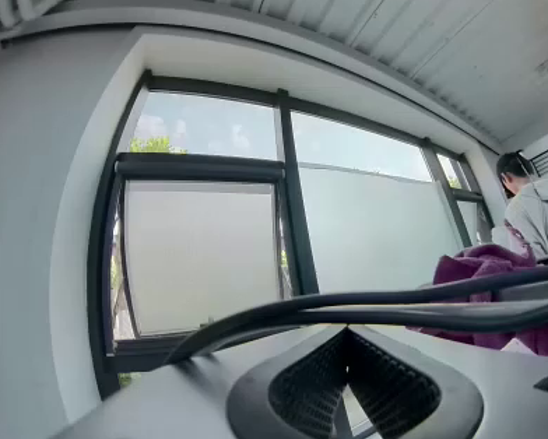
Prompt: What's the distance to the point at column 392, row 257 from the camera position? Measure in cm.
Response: Around 122.6 centimetres

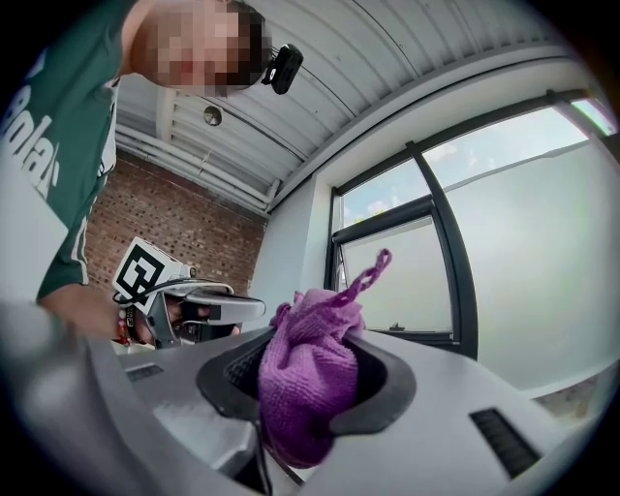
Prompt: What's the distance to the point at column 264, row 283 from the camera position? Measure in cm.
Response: Around 149.4 centimetres

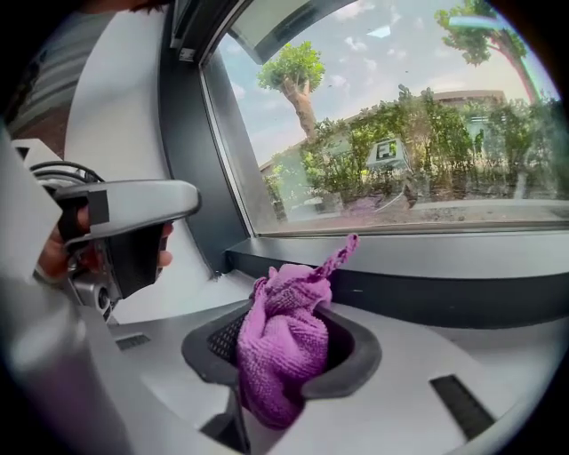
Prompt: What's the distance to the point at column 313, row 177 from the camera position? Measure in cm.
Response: Around 19.9 centimetres

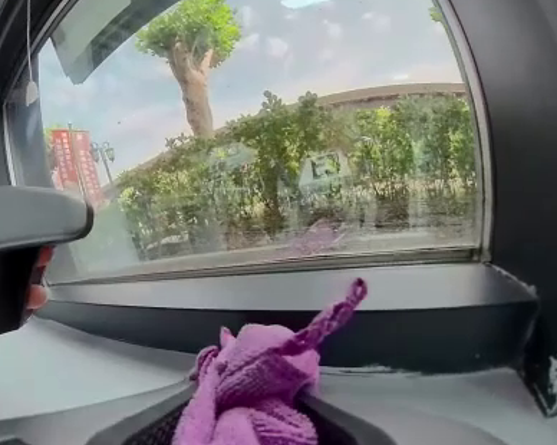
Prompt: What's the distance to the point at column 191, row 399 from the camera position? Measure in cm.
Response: Around 6.3 centimetres

